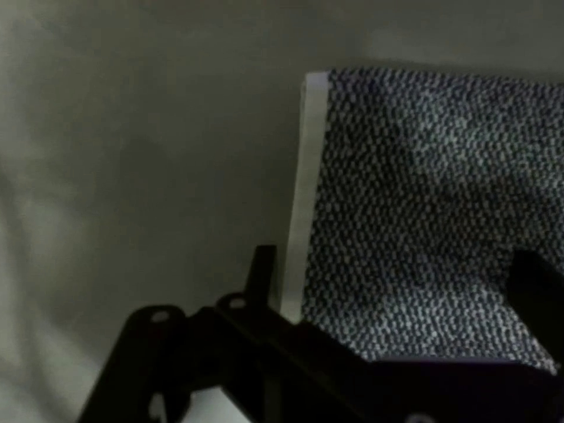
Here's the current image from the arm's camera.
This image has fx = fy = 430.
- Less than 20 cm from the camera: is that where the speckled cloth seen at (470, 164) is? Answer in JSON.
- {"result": true}
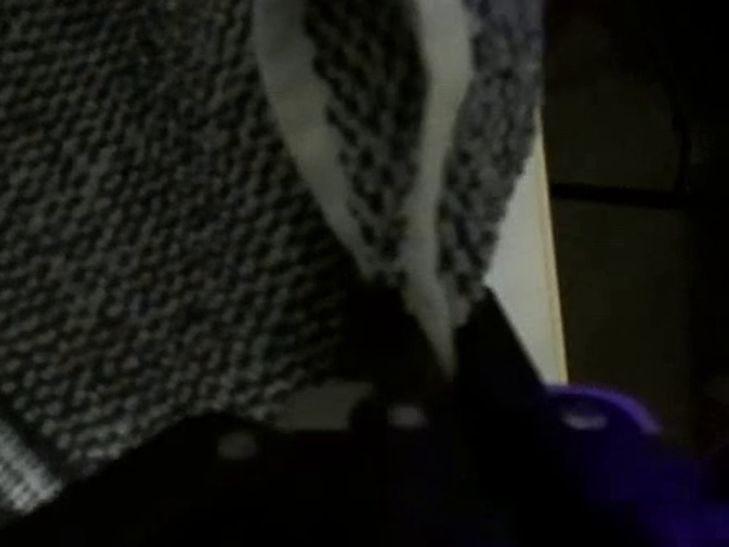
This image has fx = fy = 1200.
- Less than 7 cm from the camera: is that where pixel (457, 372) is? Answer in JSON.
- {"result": false}
